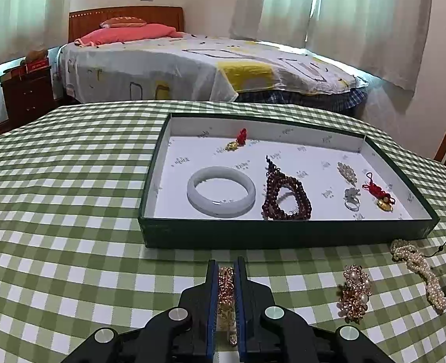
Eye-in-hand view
Find the real distance, not the image one, between the point at 325,199 and the pearl-and-gold brooch at 354,291. Use cm.
12.7 centimetres.

The shallow green tray at 285,234 and the crystal brooch at 347,171: which is further from the camera?
The crystal brooch.

depth check: the checked tablecloth at 46,219 vs the point at 131,72, which is farther
The point at 131,72.

Find which of the point at 112,38 and the pearl-and-gold brooch at 354,291 lies farther from the camera.
The point at 112,38.

